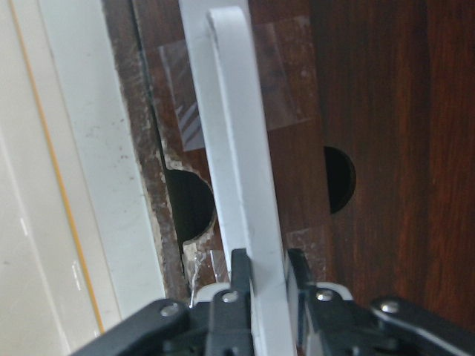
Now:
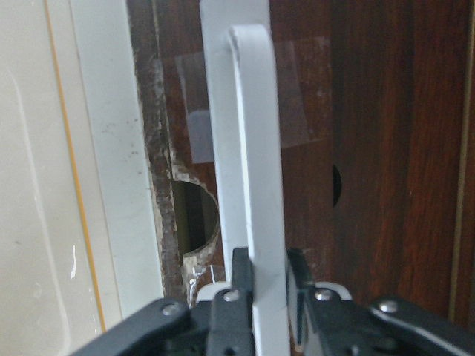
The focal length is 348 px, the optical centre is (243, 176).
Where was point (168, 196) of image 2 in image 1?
[164, 202]
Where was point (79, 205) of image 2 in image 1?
[68, 218]
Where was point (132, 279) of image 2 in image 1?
[133, 295]
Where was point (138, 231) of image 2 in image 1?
[135, 241]
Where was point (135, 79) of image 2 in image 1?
[117, 75]
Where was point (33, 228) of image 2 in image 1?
[21, 247]
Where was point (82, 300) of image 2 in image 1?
[81, 320]
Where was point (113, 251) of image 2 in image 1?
[109, 266]
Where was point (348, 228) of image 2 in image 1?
[366, 223]
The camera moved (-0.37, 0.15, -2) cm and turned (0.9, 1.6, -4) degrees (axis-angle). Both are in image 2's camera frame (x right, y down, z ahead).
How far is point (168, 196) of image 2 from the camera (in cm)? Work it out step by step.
Same point in image 1: (164, 202)
Lens distortion: small
Corrected for the turn = (164, 202) rotated by (-0.9, -1.6, 4) degrees = (152, 202)
Shift in x = 152 − 168 = -16 px
Pixels from centre = 152 − 243 = -91 px
Depth = (focal length × move right − pixels from centre × move ahead) ÷ shift = (348 × (-0.37) − (-91) × (-2)) ÷ (-16) = (-128.76 − 182) ÷ (-16) = -310.76 ÷ (-16) = 19.4 cm
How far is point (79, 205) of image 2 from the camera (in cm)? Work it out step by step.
Same point in image 1: (68, 218)
Lens distortion: small
Corrected for the turn = (68, 218) rotated by (-0.9, -1.6, 4) degrees = (53, 211)
Shift in x = 53 − 79 = -26 px
Pixels from centre = 53 − 243 = -190 px
Depth = (focal length × move right − pixels from centre × move ahead) ÷ shift = (348 × (-0.37) − (-190) × (-2)) ÷ (-26) = (-128.76 − 380) ÷ (-26) = -508.76 ÷ (-26) = 19.6 cm
